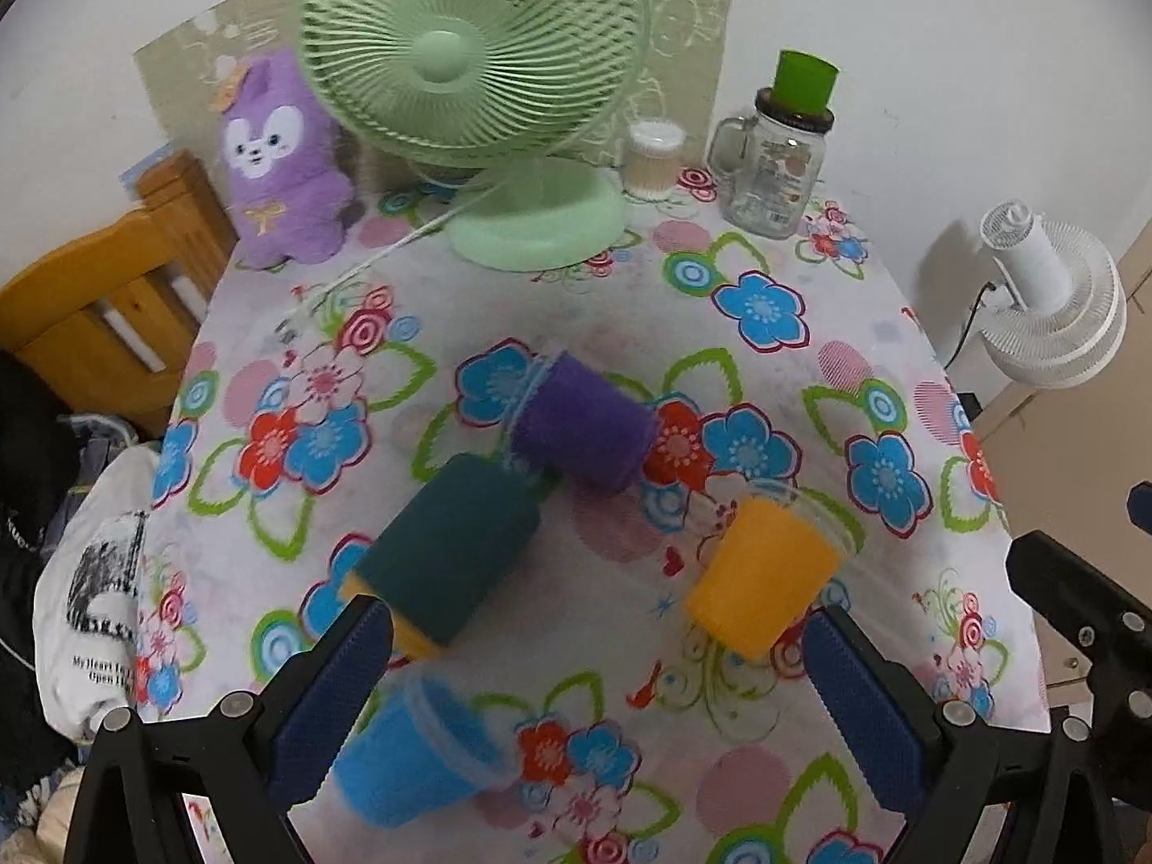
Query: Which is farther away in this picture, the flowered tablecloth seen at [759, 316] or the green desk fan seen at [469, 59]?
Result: The flowered tablecloth is farther.
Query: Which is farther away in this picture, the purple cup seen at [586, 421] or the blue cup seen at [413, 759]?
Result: The purple cup is farther.
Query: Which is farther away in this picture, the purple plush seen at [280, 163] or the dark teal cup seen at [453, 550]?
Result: The purple plush is farther.
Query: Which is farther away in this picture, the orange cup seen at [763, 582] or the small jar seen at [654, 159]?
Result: The small jar is farther.
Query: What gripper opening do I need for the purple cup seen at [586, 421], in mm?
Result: I'd put it at 74 mm.
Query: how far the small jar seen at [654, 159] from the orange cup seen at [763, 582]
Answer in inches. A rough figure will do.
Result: My estimate is 15 in.
